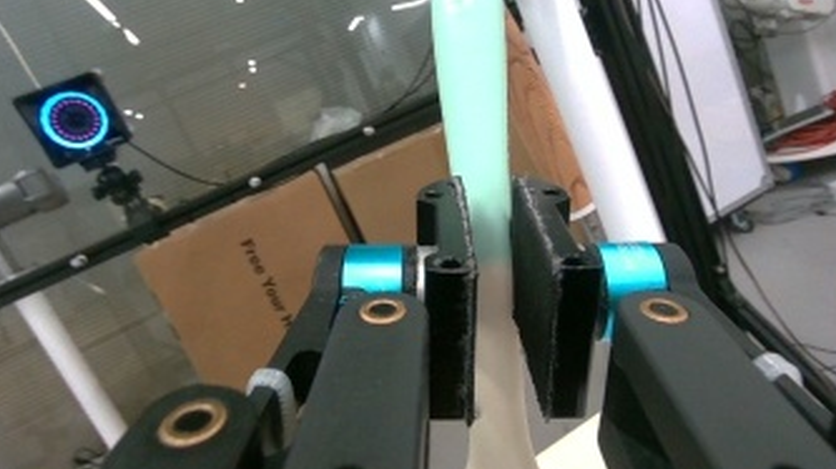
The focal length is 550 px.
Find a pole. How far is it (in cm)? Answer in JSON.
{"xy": [583, 94], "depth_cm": 19.7}
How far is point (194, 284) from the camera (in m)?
1.715
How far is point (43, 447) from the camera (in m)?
2.412
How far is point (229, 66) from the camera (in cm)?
245.1
